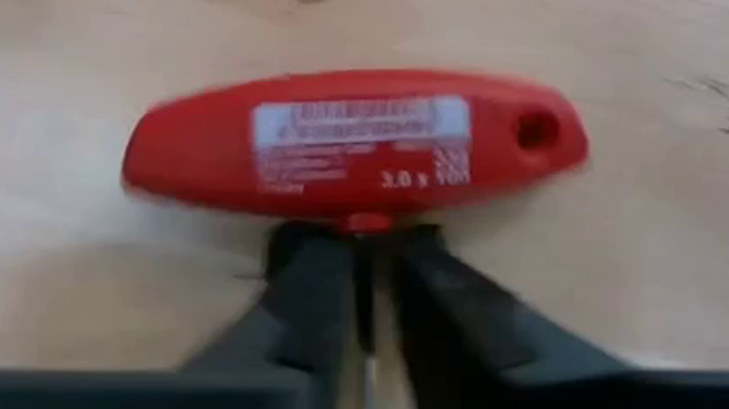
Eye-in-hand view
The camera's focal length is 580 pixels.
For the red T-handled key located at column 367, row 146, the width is 25 mm.
